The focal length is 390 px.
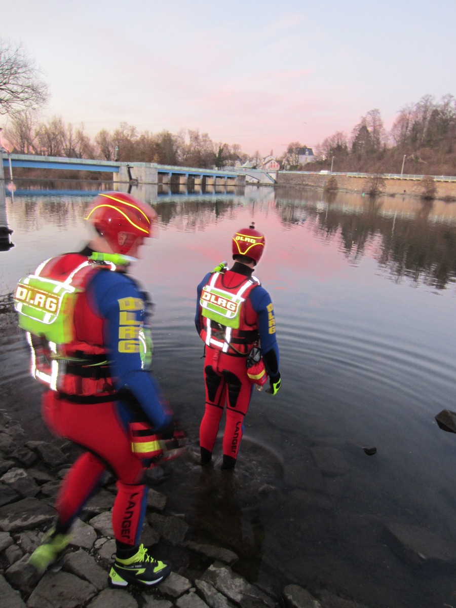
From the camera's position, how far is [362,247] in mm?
20438

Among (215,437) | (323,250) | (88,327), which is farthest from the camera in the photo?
(323,250)

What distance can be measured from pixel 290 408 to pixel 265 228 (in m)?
20.9

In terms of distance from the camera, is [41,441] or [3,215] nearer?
[41,441]

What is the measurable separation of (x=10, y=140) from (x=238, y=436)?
94161 mm

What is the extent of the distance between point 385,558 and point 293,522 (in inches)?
32.1

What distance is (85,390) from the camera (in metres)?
2.13

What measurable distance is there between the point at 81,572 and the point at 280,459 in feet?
8.21

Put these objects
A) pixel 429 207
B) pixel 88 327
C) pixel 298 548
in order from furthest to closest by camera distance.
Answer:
1. pixel 429 207
2. pixel 298 548
3. pixel 88 327

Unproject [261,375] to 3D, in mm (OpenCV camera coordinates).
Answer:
(304, 657, 3561)

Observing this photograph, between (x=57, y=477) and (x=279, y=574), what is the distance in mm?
2222

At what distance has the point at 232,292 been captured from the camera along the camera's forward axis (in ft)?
11.4

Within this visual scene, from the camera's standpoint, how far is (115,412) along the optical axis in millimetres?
2170

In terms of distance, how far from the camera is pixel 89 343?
6.82ft

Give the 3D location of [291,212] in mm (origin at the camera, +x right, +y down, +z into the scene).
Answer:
(6242, -9050, 38469)

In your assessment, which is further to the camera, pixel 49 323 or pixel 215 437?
pixel 215 437

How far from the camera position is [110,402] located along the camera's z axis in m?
2.16

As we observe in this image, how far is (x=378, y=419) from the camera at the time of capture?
553 cm

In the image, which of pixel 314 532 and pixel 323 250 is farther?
pixel 323 250

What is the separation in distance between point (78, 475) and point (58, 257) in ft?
4.37

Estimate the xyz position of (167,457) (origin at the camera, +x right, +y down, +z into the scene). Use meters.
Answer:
(-0.37, 0.95, 2.41)

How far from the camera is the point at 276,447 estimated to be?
4.73m

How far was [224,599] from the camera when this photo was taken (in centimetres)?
260
